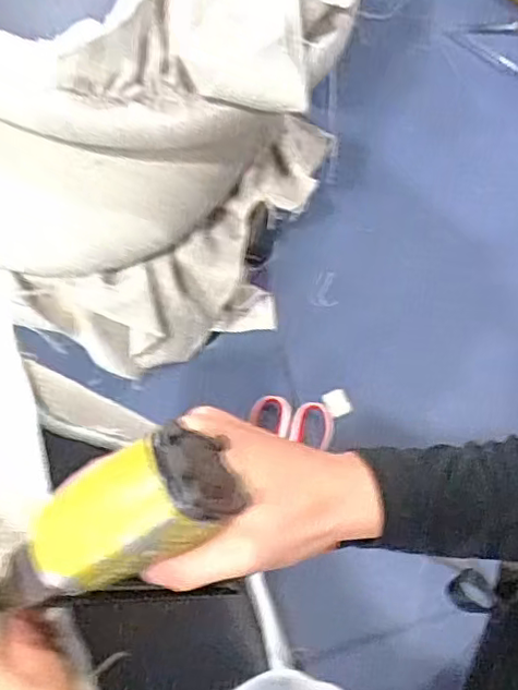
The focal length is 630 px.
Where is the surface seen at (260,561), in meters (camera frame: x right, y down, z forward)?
(0.000, 0.104, 0.291)

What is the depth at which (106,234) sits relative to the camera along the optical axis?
29.68 inches

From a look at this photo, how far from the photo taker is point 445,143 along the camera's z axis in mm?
1014

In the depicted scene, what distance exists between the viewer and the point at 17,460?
0.374 meters

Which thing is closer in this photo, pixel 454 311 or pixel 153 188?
pixel 153 188

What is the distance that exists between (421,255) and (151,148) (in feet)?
1.268

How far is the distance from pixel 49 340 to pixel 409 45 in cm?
70.5

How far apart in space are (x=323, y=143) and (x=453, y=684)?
0.767 metres

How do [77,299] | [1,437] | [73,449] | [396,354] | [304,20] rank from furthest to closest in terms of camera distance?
[396,354] → [77,299] → [304,20] → [73,449] → [1,437]

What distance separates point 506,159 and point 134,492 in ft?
2.895

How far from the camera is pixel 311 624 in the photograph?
675 mm

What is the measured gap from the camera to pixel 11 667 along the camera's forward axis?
286 mm

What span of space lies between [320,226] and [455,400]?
302 millimetres

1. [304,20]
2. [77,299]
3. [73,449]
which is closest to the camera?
[73,449]

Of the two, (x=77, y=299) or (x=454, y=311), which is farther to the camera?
(x=454, y=311)

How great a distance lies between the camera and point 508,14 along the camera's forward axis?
1.071 meters

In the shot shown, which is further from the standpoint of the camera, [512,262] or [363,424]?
[512,262]

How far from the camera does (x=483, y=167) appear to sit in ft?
3.219

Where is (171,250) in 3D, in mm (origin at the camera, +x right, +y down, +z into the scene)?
(-89, -94, 783)

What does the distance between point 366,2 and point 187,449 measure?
3.422 ft

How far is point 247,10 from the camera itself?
2.261 ft

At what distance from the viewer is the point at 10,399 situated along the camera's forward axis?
0.379 meters

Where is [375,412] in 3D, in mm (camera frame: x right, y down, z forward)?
(155, 91, 820)
